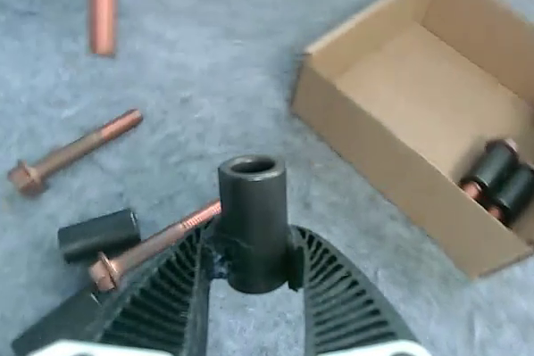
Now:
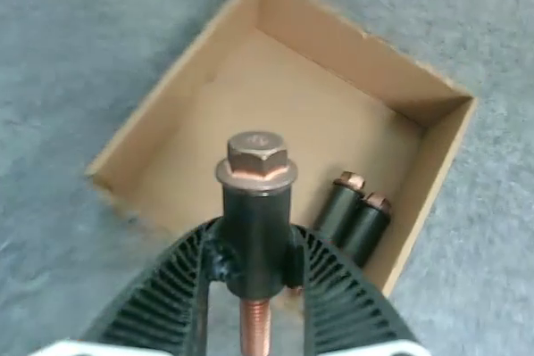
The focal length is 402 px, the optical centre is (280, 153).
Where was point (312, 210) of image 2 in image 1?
[460, 166]
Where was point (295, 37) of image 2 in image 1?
[455, 31]
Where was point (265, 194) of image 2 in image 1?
moved
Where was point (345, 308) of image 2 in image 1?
on the gripper
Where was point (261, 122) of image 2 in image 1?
[417, 88]
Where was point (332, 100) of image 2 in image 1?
[481, 89]
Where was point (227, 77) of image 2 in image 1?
[390, 49]
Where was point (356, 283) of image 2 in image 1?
on the gripper
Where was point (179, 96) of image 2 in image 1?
[363, 39]
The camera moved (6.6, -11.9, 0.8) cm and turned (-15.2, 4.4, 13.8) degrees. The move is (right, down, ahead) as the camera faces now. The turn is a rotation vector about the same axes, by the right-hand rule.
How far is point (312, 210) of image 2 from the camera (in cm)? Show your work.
In image 1: (460, 166)
Lens distortion: small
Without the rotation = (460, 166) rotated by (15.2, -4.4, -13.8) degrees = (416, 19)
Disparity in y = 19 − 210 = -191 px
Pixels from centre = 19 − 153 = -134 px
Depth = (focal length × move down − pixels from centre × move ahead) / disparity = (402 × (-11.9) − (-134) × 0.8) / (-191) = (-4783.8 − (-107.2)) / (-191) = -4676.6 / (-191) = 24.5 cm
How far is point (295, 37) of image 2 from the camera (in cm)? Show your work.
In image 1: (455, 31)
Lens distortion: small
Without the rotation = (455, 31) rotated by (15.2, -4.4, -13.8) degrees = (390, -134)
Disparity in y = -134 − 37 = -171 px
Pixels from centre = -134 − 153 = -287 px
Depth = (focal length × move down − pixels from centre × move ahead) / disparity = (402 × (-11.9) − (-287) × 0.8) / (-171) = (-4783.8 − (-229.6)) / (-171) = -4554.2 / (-171) = 26.6 cm
